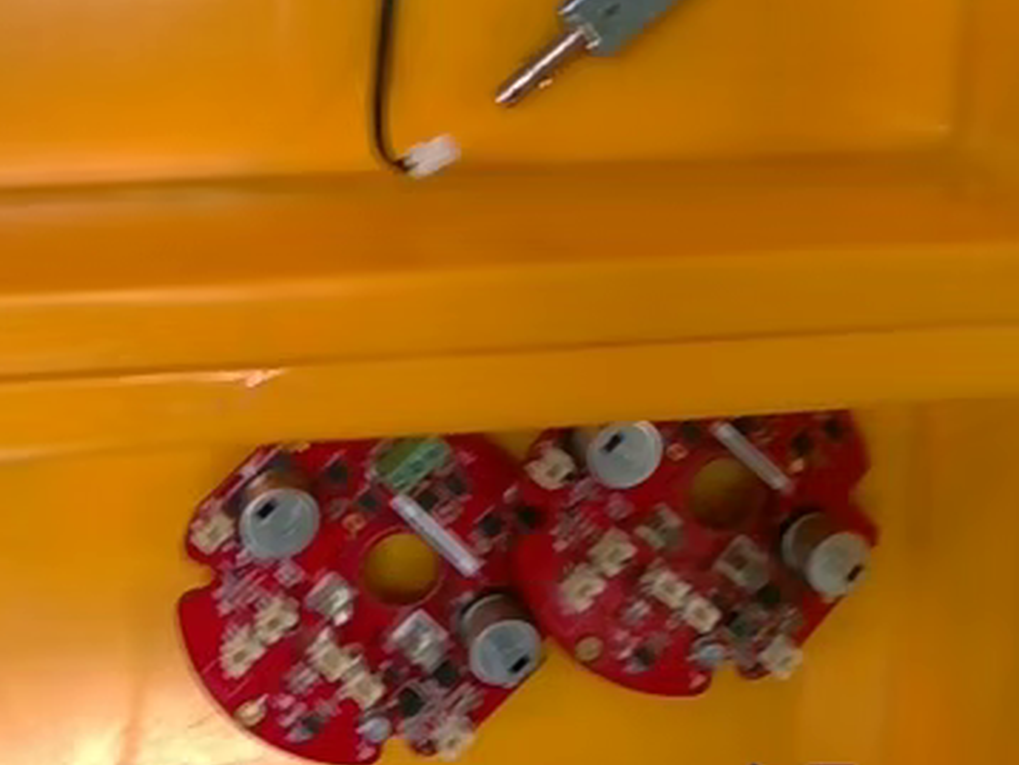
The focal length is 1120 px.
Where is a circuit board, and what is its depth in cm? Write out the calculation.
Location: (641, 581)
Edge pixels: (516, 567), (868, 547)
Apparent size = √((868 - 516)² + (567 - 547)²) = 353 px
Physical size ≈ 8.4 cm
Distance from the camera = focal length × physical size / apparent size = 1120 × 8.4 / 353 = 26.7 cm
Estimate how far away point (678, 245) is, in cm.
20.2
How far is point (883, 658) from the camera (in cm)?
30.1
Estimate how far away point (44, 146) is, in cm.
24.3
